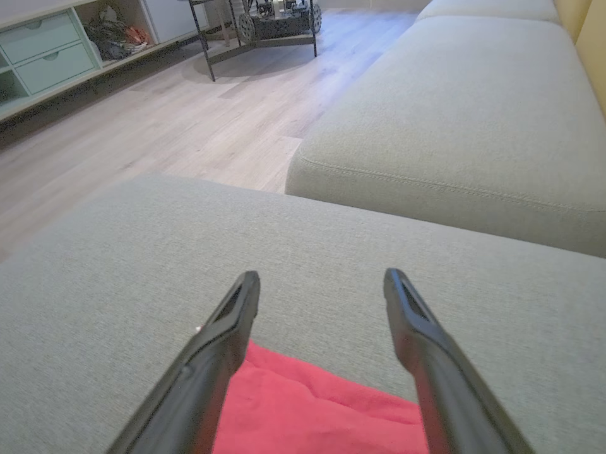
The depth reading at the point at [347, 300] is twenty-eight centimetres.
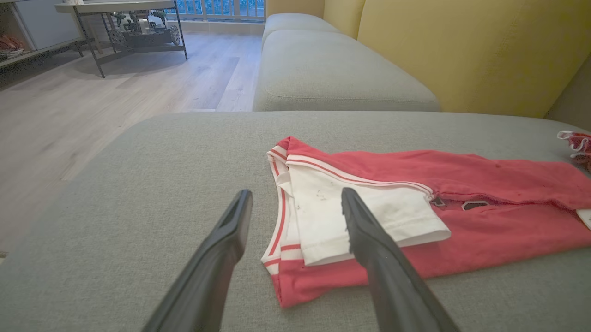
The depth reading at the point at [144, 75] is one hundred sixty-five centimetres.
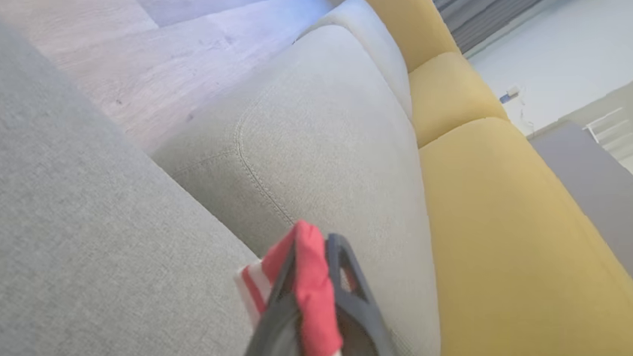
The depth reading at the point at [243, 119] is fifty centimetres.
